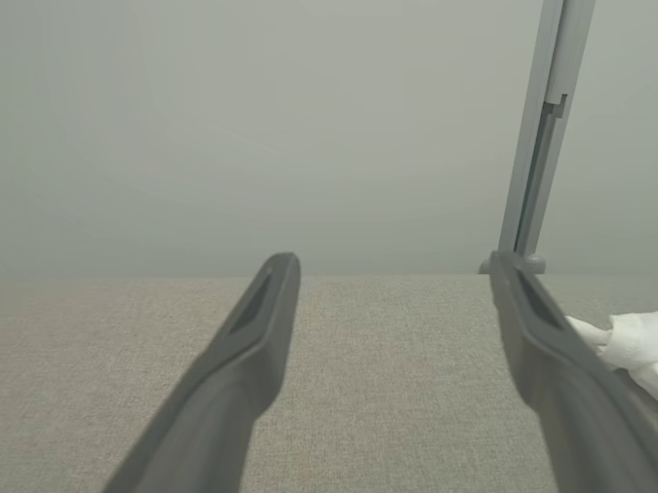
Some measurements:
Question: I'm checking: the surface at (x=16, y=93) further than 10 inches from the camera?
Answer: yes

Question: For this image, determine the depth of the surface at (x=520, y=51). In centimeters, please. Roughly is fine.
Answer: 59 centimeters

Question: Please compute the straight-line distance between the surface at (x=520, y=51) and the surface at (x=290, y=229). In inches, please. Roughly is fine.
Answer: 16 inches

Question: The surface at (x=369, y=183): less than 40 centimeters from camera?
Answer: no

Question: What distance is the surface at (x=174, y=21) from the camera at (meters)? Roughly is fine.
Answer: 0.57 meters

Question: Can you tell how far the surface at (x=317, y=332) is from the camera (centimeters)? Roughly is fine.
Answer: 34 centimeters

